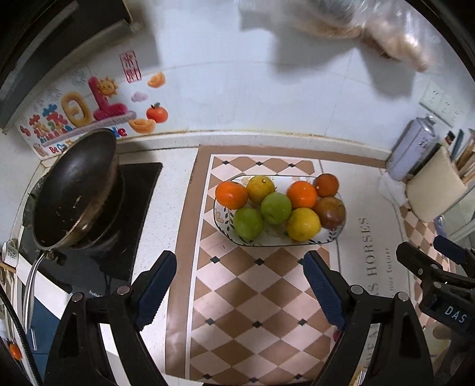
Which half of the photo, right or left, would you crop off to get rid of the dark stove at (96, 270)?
Left.

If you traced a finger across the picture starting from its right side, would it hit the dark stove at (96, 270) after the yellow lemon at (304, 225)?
Yes.

